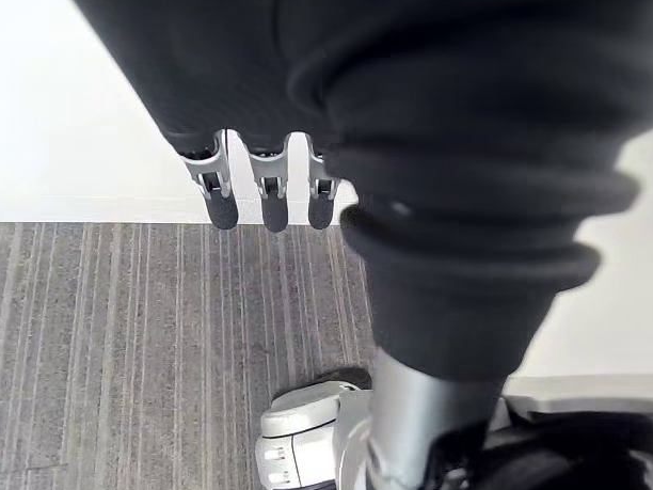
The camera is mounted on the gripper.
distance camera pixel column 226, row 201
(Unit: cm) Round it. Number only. 17
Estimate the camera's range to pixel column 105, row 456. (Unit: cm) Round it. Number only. 55
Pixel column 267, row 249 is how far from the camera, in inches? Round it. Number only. 30
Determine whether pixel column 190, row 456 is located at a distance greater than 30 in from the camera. no
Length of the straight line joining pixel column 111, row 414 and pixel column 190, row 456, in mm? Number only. 161
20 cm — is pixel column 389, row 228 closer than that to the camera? yes
